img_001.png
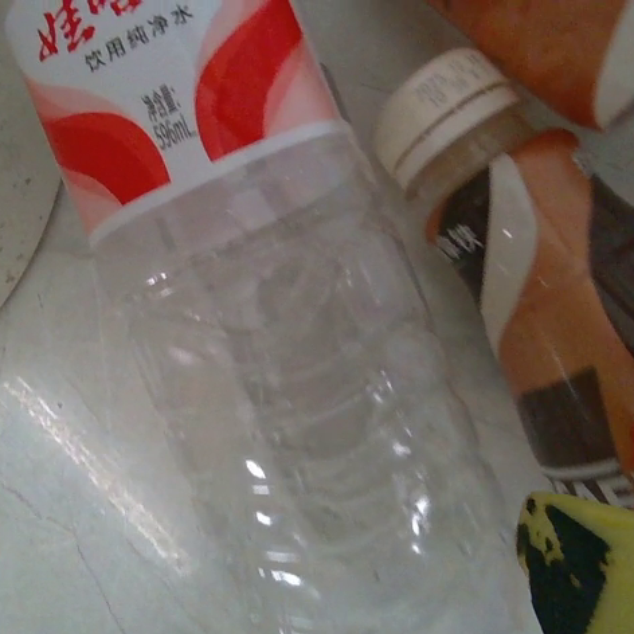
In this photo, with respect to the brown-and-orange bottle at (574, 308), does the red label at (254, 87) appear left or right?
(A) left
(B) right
A
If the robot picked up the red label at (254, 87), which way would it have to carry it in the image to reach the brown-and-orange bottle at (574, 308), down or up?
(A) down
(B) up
A
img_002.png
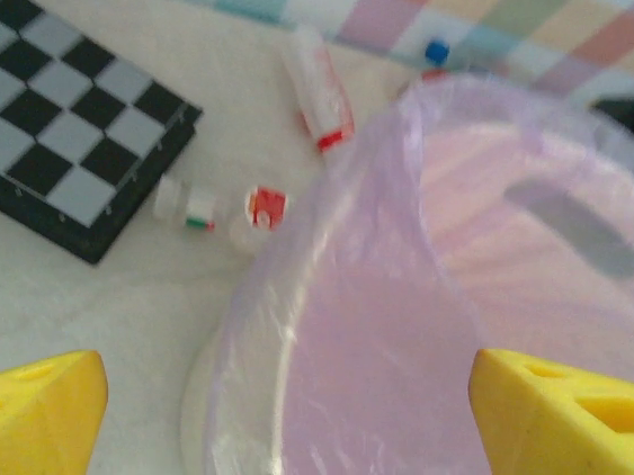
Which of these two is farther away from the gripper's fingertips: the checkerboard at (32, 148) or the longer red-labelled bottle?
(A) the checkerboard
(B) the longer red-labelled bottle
B
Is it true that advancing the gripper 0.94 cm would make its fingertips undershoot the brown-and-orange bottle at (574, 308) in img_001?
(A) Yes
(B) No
A
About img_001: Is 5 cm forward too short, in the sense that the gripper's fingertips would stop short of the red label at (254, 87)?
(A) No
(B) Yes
A
